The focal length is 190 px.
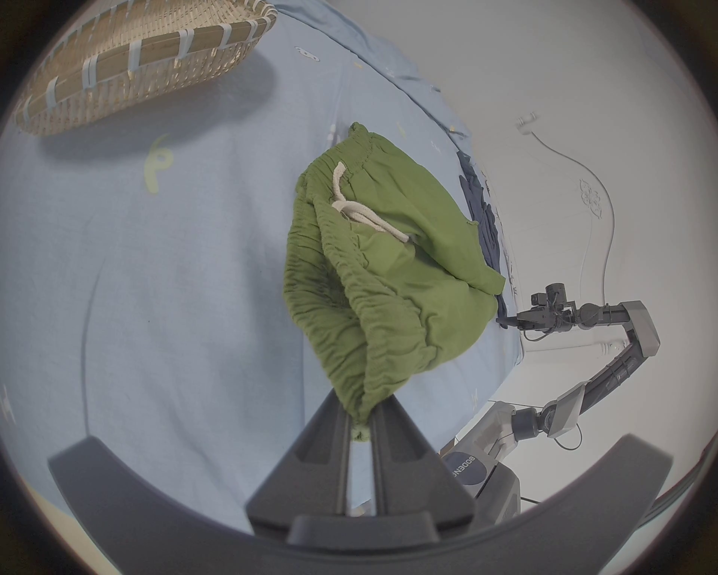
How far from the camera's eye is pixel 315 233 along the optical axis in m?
0.113

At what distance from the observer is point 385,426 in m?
0.062

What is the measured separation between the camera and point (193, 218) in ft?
0.309

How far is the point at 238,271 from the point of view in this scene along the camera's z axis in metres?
0.110

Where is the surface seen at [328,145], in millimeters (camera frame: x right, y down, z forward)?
(-34, -154, 181)

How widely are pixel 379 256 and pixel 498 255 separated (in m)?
0.739

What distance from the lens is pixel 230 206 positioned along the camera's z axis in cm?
11.2

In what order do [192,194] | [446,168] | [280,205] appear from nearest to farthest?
[192,194] → [280,205] → [446,168]

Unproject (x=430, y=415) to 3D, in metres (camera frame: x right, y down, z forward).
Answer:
(0.090, 0.162, 0.209)

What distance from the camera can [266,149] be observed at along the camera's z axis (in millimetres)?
134

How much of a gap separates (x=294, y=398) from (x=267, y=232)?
0.116m

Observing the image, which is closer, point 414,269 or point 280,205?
point 280,205

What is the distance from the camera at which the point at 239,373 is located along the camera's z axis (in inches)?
3.87

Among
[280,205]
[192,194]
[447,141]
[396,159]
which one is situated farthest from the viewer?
[447,141]

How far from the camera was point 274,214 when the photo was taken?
5.22 inches

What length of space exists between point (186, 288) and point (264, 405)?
0.277 feet

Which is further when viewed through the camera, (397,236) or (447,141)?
(447,141)

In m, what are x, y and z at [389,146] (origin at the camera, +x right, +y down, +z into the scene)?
(0.038, -0.179, 0.213)

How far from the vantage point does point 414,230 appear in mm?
181

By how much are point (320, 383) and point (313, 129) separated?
0.246 metres

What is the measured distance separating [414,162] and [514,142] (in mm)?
1310

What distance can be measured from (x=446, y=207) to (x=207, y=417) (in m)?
0.293

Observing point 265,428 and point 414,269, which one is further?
point 414,269
